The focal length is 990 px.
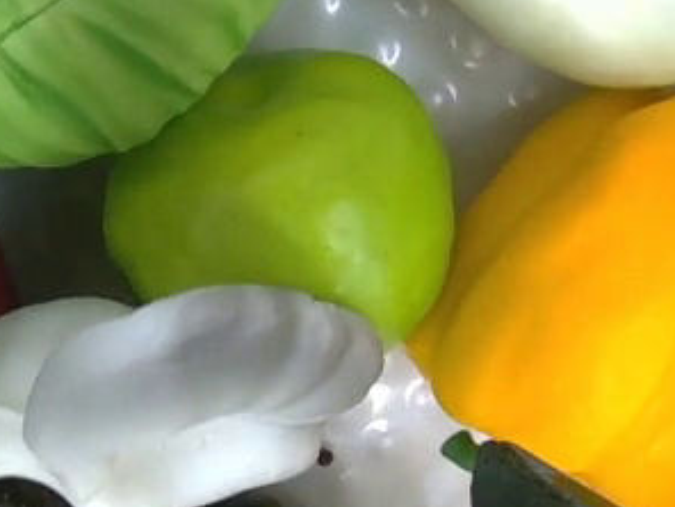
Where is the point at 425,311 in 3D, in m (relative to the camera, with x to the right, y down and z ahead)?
(0.017, 0.012, 0.199)

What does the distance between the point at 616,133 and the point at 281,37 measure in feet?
0.269

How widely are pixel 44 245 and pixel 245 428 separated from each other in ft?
0.243

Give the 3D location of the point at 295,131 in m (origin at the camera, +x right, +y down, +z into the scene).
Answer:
(-0.008, -0.022, 0.185)

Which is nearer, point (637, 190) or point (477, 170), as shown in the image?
point (637, 190)

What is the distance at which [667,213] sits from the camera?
190 millimetres

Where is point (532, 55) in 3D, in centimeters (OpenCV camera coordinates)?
(3.8, -3.9, 20.8)

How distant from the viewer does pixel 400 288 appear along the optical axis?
0.188 m

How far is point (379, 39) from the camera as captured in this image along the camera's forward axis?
0.242 metres

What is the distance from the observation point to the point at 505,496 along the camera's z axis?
0.135 m

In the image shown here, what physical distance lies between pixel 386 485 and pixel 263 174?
0.389 feet

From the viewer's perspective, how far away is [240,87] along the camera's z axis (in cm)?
19.4

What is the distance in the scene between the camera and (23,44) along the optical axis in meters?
0.149

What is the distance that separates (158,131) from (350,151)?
3.7 cm

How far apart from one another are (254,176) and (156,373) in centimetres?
4.5

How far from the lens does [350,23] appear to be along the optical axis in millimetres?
240

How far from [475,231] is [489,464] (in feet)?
0.254

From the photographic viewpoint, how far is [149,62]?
0.160 metres

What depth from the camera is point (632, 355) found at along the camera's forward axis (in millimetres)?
186
